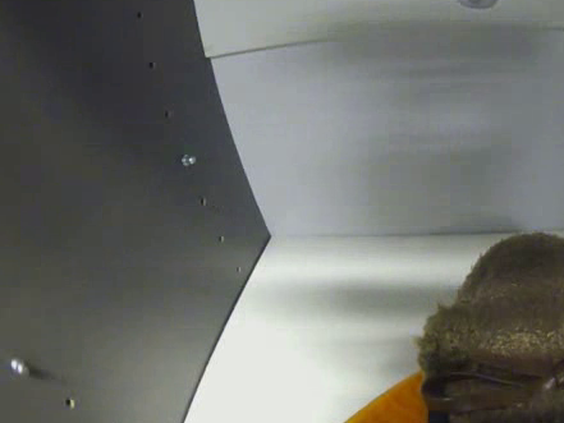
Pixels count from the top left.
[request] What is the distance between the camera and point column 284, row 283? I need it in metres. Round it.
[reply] 0.29
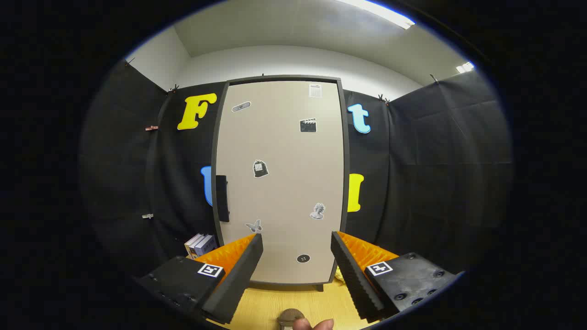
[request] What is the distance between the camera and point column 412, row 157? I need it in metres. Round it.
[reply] 0.83
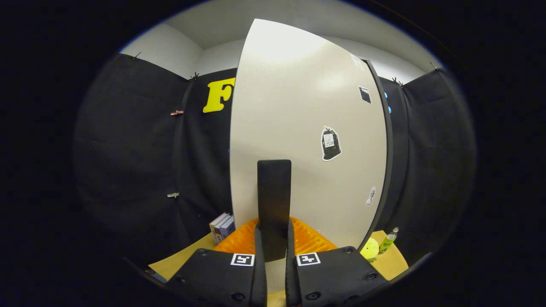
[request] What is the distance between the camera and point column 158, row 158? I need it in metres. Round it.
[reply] 0.67
